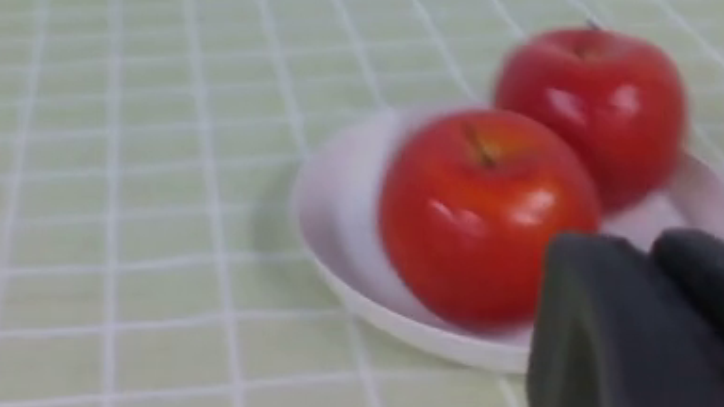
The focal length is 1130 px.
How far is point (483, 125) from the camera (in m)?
0.423
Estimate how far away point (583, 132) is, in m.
0.455
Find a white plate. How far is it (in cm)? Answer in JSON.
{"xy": [334, 200], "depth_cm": 50.3}
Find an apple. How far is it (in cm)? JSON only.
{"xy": [479, 187], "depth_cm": 40.0}
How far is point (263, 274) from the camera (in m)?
0.467
